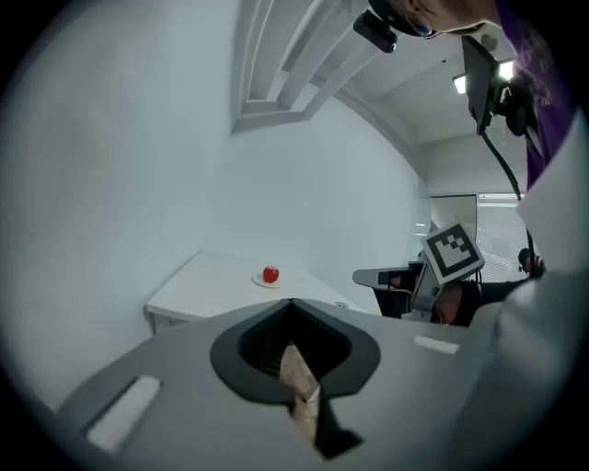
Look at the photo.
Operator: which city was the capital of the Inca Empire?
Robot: Cusco
Operator: Which is farther out, the point at (x=334, y=254) or the point at (x=258, y=248)?
Robot: The point at (x=334, y=254) is further away.
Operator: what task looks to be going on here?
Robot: It looks like someone is using hand-held grippers, possibly to pick up the apple from the plate, though nothing has clearly been grasped yet.
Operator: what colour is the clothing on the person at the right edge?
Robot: It's purple.
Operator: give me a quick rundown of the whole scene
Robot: A wide fisheye view from a gripper looks toward a white table in a pale-walled room, with a red apple on a white plate. On the right there's a black-and-white square marker on a second device, and part of a person in purple clothing. Bright ceiling lights and window blinds are visible in the background.
Operator: Estimate the true distance between the apple seen at (x=271, y=274) and the point at (x=380, y=237). I need it in meters.
Robot: Roughly 1.334 meters in a straight line.
Operator: Can you tell how far the point at (x=380, y=237) is from the camera? I need it in meters.
Robot: That's 1.425 meters.
Operator: Say whether the apple seen at (x=271, y=274) sits closer to the lens than the point at (x=188, y=134) does. (yes/no)
Robot: No
